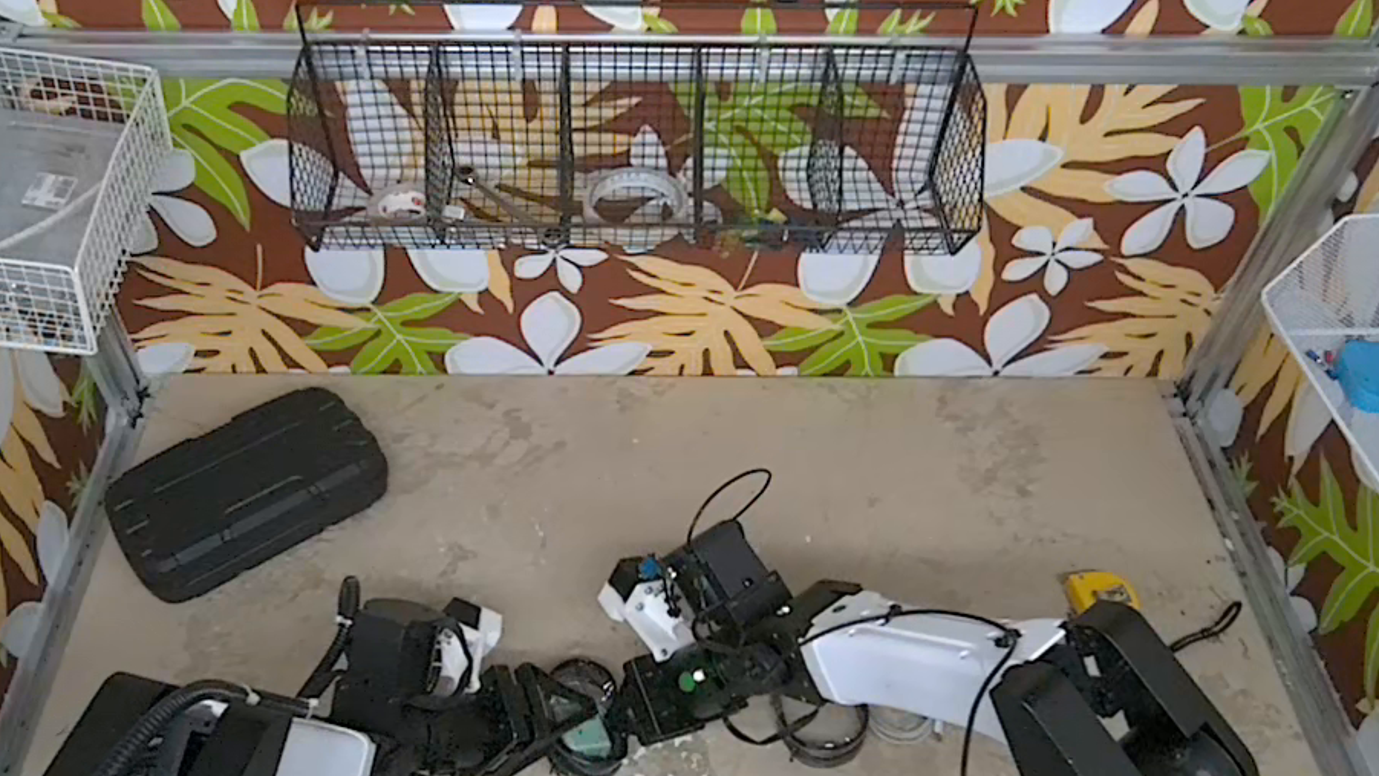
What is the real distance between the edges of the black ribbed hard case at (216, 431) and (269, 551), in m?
0.142
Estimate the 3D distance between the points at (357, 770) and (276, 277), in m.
0.627
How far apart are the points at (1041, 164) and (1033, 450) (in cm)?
29.9
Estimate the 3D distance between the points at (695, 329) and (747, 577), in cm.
47.8
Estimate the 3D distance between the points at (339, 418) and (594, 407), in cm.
27.6
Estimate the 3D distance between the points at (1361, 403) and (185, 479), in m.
1.003
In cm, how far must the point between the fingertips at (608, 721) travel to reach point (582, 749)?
4.2
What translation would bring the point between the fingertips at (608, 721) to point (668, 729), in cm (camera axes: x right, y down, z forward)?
4.6, -1.3, -9.7
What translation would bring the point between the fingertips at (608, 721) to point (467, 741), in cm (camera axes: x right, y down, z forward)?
-10.7, -0.7, -10.9
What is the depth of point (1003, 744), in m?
0.563
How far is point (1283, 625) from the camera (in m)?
1.097
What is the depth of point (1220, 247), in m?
1.135
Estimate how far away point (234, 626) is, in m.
1.043
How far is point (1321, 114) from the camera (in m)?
1.016
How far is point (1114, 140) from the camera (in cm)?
103.5
